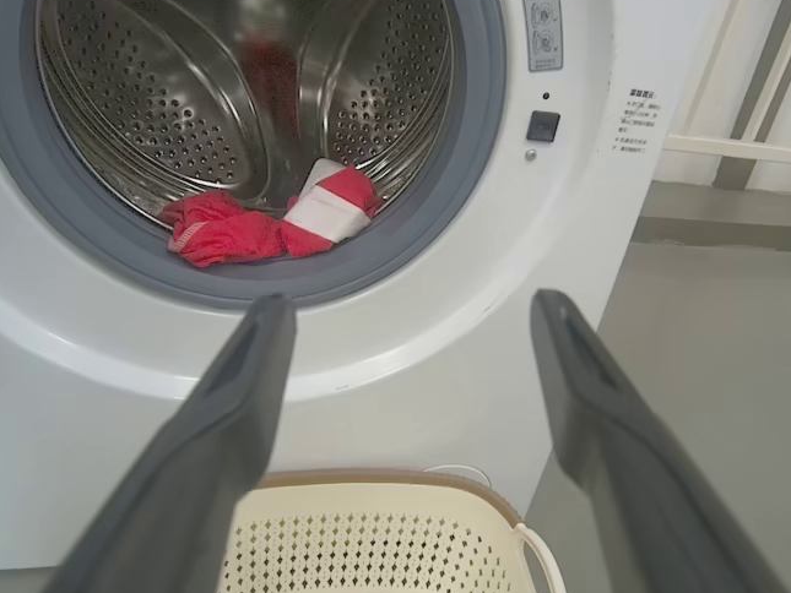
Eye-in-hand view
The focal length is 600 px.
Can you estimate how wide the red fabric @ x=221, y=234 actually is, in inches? 3.3in
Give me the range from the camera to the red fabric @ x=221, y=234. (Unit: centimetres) 47.6cm
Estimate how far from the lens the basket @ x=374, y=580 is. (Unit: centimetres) 59.1cm
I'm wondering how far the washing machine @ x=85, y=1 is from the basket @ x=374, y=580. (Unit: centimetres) 70.9cm
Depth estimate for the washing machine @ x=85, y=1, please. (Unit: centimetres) 67.3cm
